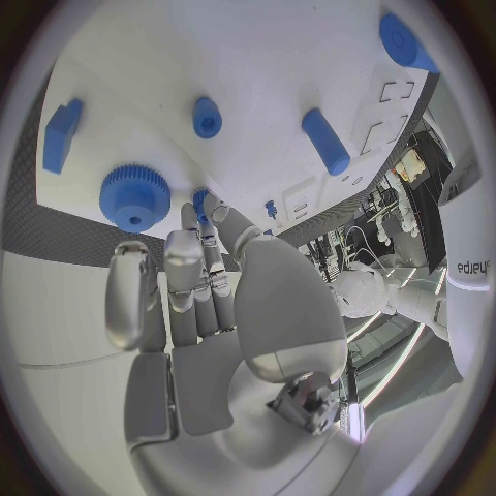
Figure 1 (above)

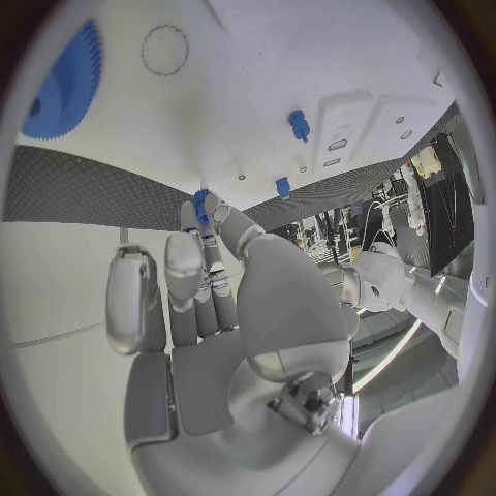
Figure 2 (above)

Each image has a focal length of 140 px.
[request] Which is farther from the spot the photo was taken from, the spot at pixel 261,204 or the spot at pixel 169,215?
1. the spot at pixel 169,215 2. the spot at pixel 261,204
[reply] 2. the spot at pixel 261,204
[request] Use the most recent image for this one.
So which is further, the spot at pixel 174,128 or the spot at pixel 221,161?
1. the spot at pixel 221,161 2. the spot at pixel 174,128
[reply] 1. the spot at pixel 221,161
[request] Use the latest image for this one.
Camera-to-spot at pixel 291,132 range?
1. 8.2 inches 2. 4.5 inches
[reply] 2. 4.5 inches
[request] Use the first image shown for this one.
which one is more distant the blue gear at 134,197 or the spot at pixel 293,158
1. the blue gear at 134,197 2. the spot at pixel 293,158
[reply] 2. the spot at pixel 293,158
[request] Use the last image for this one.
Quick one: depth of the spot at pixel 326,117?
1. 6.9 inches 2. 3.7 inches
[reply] 2. 3.7 inches
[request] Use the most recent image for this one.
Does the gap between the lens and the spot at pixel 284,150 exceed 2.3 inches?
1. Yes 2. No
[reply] 1. Yes
